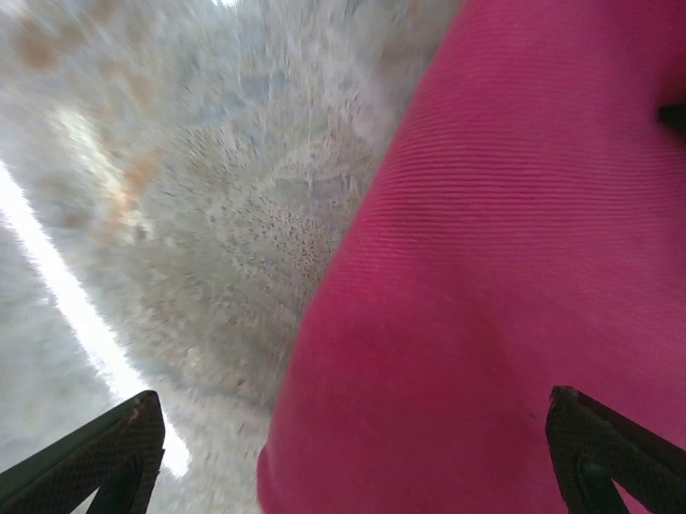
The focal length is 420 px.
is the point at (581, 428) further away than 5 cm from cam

yes

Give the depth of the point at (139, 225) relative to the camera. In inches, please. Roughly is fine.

5 in

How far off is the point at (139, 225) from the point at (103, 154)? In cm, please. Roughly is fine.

2 cm

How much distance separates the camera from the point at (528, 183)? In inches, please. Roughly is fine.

4 in

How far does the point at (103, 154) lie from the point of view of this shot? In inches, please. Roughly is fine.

5 in

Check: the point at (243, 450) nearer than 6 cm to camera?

no

